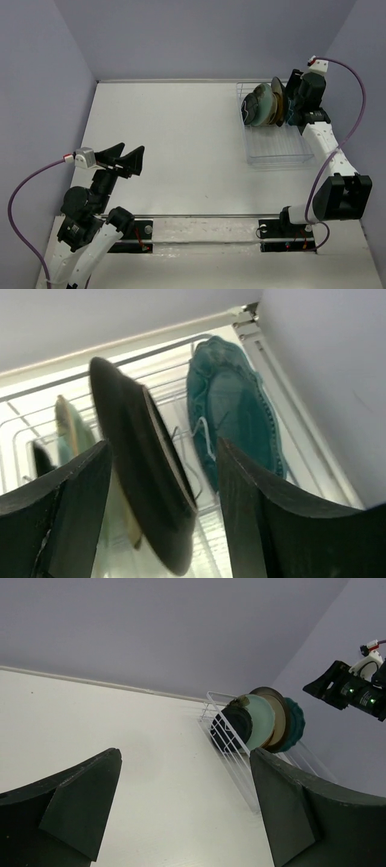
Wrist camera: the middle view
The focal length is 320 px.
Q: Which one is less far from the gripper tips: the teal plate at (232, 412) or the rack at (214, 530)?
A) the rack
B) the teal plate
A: B
